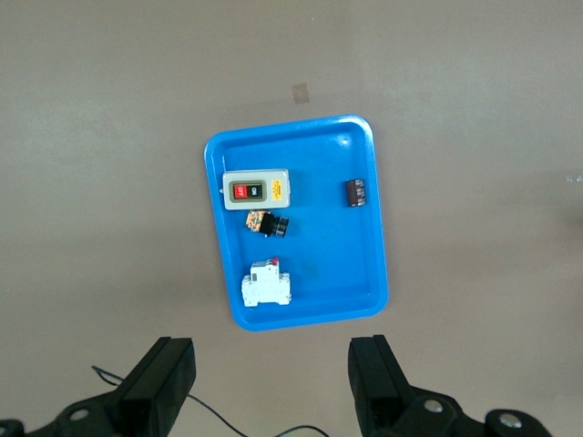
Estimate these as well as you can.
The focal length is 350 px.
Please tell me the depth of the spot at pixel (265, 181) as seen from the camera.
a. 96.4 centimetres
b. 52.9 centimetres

b

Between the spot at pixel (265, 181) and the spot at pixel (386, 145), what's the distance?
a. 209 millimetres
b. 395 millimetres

a

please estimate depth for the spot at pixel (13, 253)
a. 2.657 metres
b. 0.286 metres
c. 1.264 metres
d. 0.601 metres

d

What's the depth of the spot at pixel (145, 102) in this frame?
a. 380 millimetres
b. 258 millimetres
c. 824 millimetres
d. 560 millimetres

d

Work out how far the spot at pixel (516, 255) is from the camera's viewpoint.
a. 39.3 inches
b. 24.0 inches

b

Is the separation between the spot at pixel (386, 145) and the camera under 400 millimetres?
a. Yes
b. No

b

